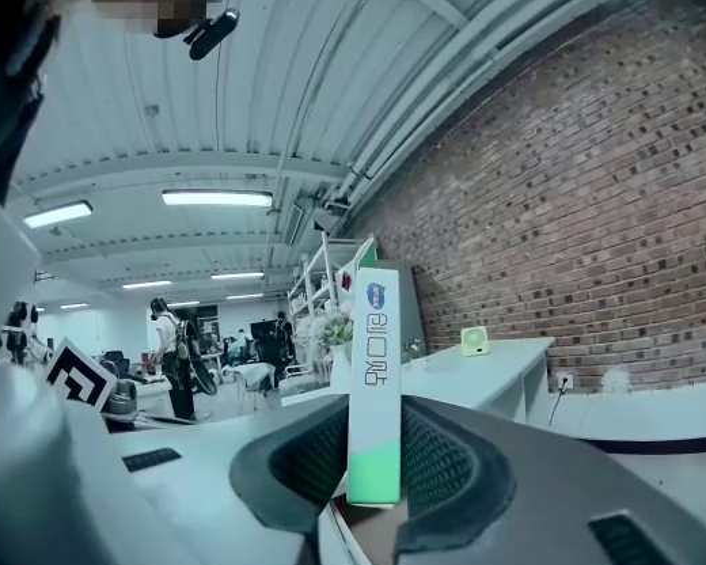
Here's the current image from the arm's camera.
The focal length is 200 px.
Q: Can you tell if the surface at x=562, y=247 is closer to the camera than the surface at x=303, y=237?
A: yes
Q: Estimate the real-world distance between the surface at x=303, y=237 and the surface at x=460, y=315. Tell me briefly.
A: 2.99 metres or so.
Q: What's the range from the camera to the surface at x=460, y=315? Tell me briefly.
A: About 1.52 metres.
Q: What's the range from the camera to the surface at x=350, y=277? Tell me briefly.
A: It's roughly 1.82 metres from the lens.
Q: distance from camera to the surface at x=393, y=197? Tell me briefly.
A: Around 2.26 metres.
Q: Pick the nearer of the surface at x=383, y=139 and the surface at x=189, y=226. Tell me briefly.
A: The surface at x=383, y=139, by the look of it.
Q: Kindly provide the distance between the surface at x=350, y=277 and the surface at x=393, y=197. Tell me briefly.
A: Straight line: 1.13 metres.
